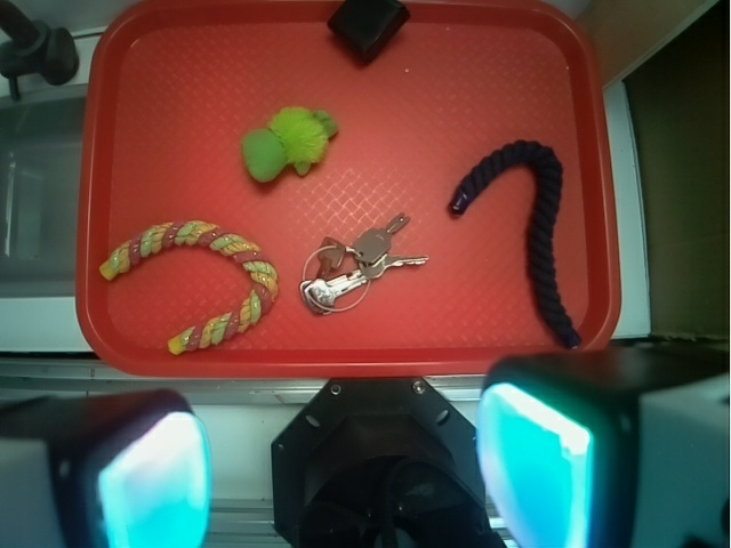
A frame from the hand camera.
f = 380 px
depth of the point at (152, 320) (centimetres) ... 28.0
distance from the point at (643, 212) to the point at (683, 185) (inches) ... 1.7
